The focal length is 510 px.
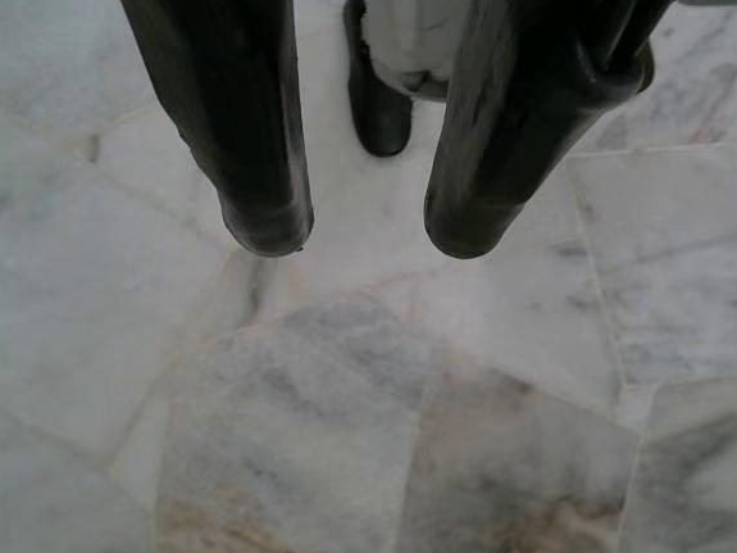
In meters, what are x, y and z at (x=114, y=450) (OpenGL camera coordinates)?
(-0.313, -0.215, -0.619)

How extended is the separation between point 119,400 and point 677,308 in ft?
2.397

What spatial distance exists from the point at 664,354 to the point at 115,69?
78.0 cm

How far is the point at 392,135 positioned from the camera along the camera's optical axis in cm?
59.3

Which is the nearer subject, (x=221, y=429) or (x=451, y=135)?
(x=451, y=135)

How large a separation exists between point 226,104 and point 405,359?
23.75 inches

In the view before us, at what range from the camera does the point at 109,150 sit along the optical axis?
57.5 centimetres

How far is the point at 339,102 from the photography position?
596 millimetres

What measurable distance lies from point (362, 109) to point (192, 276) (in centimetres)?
28.0

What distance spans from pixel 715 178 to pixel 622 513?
474mm

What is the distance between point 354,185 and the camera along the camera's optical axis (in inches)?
24.11

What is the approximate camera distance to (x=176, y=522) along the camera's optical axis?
0.638m

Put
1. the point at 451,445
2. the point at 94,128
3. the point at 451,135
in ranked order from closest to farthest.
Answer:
the point at 451,135 < the point at 94,128 < the point at 451,445

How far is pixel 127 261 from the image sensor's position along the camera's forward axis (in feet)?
1.942

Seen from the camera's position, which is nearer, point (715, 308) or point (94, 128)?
point (94, 128)

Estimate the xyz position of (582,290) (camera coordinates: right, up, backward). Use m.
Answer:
(0.280, -0.019, -0.662)

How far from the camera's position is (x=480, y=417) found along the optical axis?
66.5 centimetres

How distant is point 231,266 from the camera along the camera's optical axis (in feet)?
1.986

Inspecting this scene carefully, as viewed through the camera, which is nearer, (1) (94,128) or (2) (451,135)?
(2) (451,135)

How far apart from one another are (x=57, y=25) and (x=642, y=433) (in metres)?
0.891

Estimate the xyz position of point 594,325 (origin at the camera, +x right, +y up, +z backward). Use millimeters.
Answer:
(298, -65, -670)

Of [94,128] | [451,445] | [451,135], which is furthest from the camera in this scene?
[451,445]

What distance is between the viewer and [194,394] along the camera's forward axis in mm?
619
